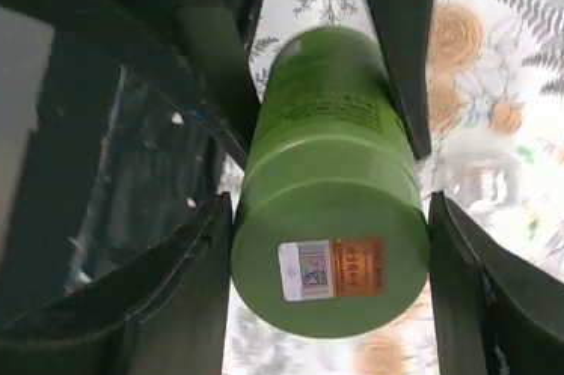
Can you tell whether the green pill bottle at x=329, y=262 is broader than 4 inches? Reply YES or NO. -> NO
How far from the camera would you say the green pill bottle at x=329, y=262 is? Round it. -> 14 centimeters
